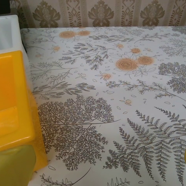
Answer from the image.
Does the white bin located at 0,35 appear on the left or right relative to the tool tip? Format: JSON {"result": "left"}
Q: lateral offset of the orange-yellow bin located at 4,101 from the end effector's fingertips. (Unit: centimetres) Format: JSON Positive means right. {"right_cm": -14.0}
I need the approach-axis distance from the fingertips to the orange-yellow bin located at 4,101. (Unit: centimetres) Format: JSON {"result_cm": 10.9}
